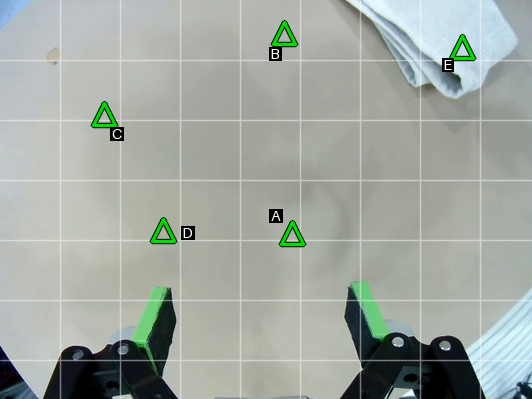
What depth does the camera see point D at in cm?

24.9

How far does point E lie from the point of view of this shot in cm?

24.2

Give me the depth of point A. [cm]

25.6

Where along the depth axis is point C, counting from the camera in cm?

24.1

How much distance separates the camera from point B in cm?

24.6

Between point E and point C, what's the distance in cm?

34.7

